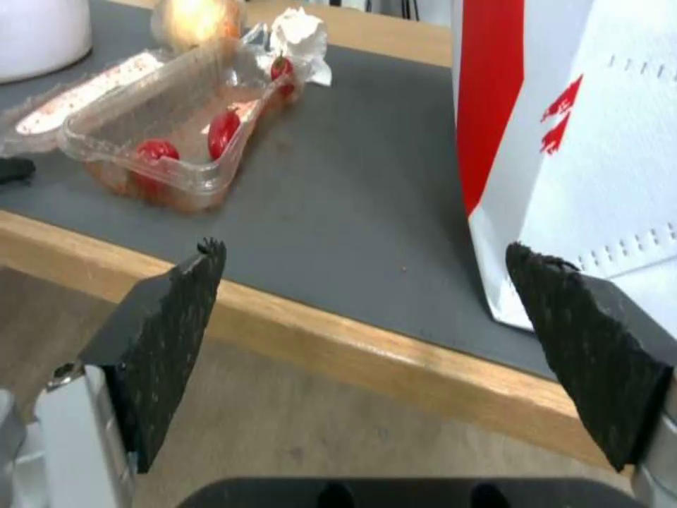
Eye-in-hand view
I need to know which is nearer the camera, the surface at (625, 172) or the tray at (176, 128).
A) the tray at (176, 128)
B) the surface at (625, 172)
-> B
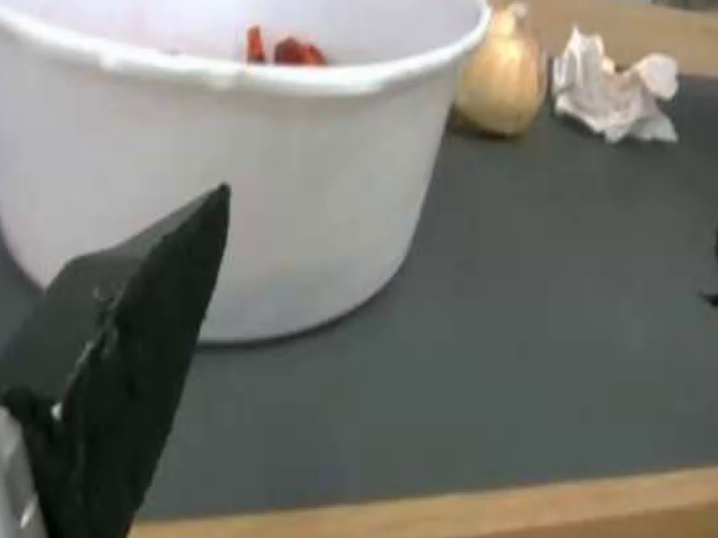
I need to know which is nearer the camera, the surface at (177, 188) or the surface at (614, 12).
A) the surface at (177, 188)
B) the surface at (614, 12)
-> A
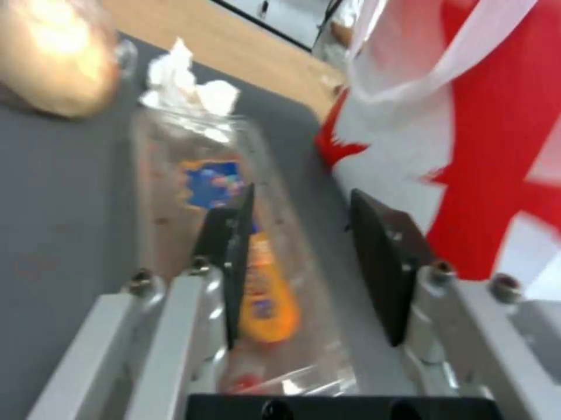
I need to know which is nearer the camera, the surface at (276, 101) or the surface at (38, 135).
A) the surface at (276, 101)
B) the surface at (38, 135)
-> B
